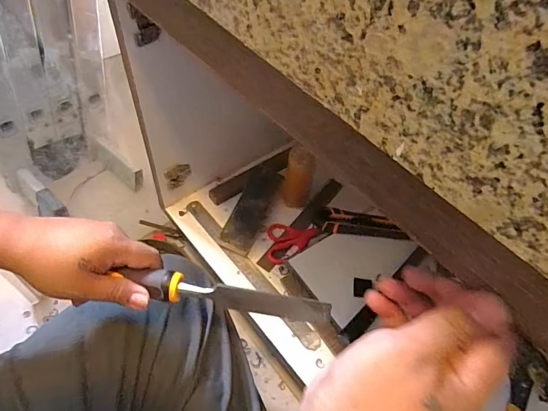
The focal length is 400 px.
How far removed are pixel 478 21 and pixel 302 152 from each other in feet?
1.864

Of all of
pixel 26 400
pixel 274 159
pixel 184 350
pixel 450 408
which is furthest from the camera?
pixel 274 159

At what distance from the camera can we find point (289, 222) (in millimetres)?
752

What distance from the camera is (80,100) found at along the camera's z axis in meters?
0.927

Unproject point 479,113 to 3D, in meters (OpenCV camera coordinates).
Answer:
(0.071, -0.032, 0.143)

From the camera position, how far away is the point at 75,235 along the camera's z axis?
0.352m

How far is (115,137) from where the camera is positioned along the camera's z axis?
3.329 feet

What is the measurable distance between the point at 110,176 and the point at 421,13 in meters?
0.992

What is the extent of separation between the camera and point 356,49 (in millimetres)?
170

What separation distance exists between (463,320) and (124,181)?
0.904 meters

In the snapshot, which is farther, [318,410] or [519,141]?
[318,410]

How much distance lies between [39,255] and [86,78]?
690 mm

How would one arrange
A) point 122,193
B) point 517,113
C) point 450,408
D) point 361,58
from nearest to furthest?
point 517,113 < point 361,58 < point 450,408 < point 122,193

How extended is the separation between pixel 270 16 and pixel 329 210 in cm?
51.8

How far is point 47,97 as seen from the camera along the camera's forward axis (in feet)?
2.901

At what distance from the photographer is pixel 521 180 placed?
0.143 m

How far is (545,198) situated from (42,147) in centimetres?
98.8

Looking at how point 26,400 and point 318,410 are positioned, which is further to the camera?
point 26,400

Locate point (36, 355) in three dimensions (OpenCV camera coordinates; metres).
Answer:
(-0.250, 0.158, 0.414)

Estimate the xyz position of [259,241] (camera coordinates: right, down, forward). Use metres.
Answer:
(-0.027, 0.064, 0.724)

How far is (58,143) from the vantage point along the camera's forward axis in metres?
0.921

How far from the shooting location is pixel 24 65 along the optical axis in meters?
0.798

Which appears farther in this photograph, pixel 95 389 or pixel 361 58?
pixel 95 389
